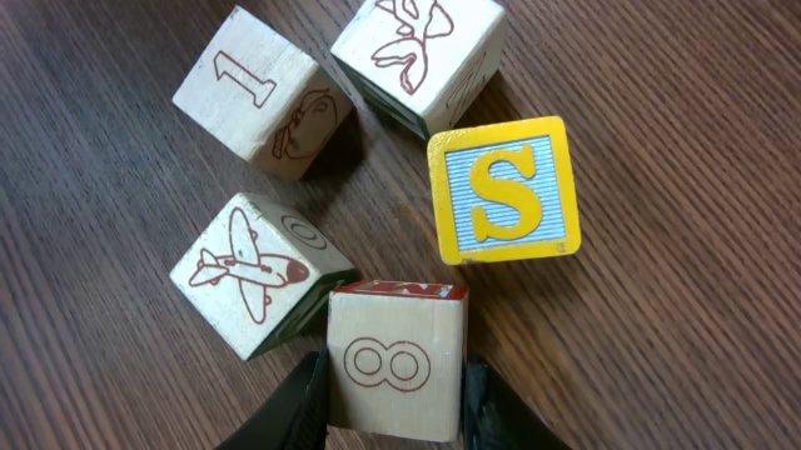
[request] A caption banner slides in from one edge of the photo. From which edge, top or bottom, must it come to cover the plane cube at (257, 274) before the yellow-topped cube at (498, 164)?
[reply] bottom
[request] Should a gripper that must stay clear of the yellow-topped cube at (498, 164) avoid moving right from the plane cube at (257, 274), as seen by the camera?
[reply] yes
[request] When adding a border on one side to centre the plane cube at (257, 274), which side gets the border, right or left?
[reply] left
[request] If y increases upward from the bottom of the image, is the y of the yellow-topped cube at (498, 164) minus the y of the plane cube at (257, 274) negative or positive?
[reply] positive
